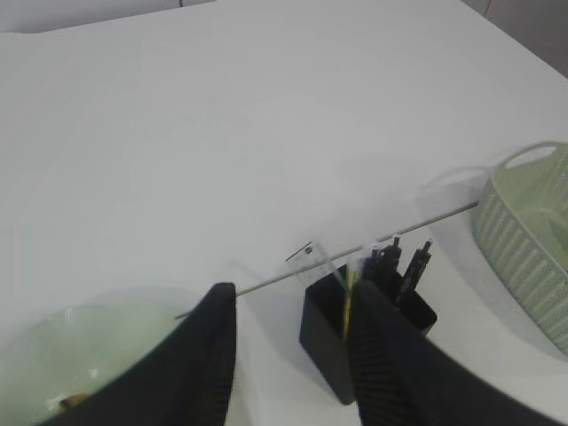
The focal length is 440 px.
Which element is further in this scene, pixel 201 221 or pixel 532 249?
pixel 201 221

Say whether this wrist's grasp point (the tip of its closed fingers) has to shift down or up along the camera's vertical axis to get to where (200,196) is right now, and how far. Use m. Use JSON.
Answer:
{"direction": "up", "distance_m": 0.034}

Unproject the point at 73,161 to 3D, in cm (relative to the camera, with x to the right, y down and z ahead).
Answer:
(-26.6, -4.7, 55.4)

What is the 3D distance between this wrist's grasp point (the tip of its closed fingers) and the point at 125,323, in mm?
304

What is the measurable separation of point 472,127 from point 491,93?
0.091 metres

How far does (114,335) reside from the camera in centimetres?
38.3

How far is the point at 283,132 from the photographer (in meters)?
0.600

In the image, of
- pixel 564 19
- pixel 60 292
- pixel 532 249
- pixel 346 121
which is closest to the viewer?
pixel 532 249

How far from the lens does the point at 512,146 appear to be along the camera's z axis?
1.957 feet

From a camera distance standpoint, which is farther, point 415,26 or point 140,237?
point 415,26

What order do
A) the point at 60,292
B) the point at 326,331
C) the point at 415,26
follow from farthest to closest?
the point at 415,26 → the point at 60,292 → the point at 326,331

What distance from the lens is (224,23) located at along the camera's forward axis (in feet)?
2.517

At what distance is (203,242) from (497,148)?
41.0 cm

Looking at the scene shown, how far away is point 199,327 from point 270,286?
368mm

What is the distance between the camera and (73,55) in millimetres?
694

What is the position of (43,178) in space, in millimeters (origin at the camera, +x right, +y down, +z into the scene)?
(-292, -24, 535)

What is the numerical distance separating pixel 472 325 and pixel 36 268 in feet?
1.469

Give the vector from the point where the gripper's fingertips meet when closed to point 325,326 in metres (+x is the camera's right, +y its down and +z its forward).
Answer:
(0.029, 0.067, 0.216)

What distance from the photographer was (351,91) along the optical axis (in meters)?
0.660

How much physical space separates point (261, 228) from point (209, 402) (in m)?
0.412

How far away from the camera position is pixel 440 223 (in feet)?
1.681

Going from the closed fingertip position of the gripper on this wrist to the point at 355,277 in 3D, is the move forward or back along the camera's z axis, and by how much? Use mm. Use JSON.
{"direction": "forward", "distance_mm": 232}

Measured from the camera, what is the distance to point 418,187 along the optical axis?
0.546m

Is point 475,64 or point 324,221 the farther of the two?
point 475,64

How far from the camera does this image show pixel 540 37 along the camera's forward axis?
1300 mm

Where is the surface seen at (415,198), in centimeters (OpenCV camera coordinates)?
(16.0, 0.0, 53.4)

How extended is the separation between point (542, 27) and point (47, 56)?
1282 millimetres
